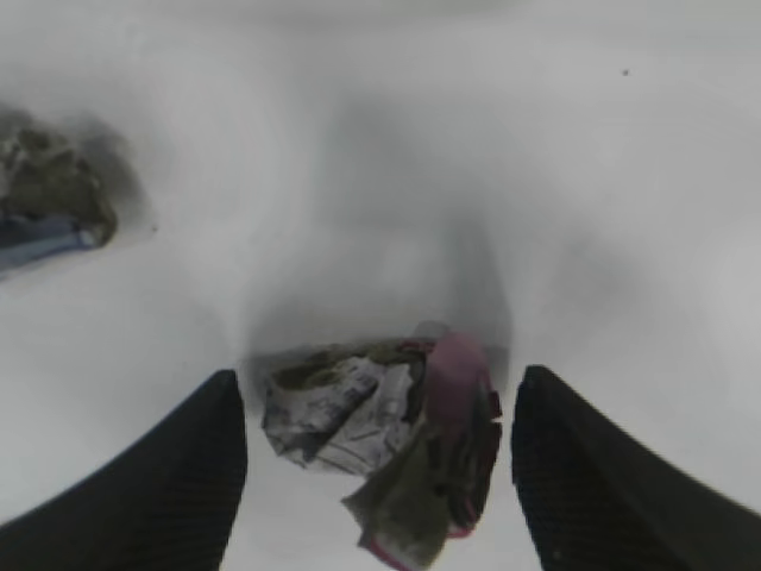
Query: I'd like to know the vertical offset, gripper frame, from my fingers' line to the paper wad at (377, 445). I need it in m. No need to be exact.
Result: Target offset 0.01 meters down.
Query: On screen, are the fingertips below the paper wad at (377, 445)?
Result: No.
